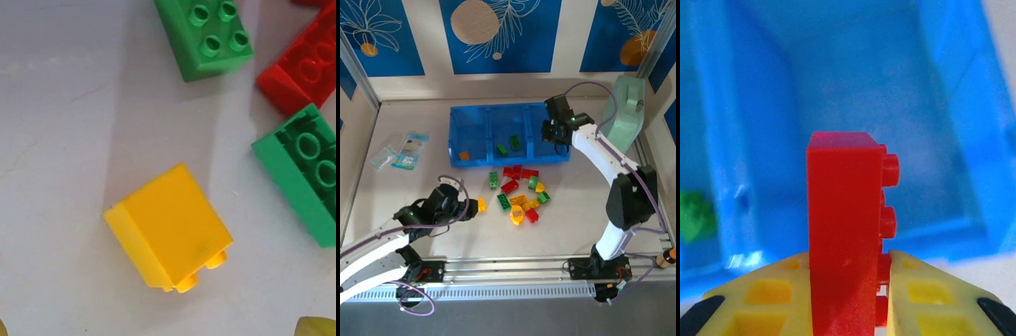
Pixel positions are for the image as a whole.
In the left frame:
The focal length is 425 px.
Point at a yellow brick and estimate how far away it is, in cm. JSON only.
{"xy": [168, 226], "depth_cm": 16.0}
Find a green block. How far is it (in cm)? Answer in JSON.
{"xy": [315, 174], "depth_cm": 19.8}
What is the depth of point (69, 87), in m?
0.194
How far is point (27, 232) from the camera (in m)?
0.175
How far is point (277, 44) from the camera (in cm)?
23.7
